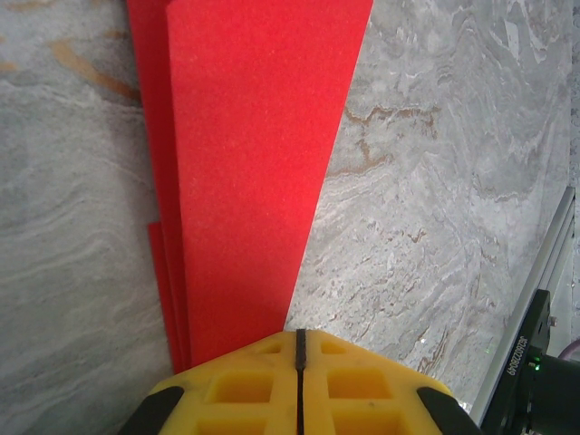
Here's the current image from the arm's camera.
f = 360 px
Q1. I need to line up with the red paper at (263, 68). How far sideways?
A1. Left: 0.3 in

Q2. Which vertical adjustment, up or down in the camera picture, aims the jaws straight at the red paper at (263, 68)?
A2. Up

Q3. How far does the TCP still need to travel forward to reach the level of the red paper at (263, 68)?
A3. Roughly 0.4 in

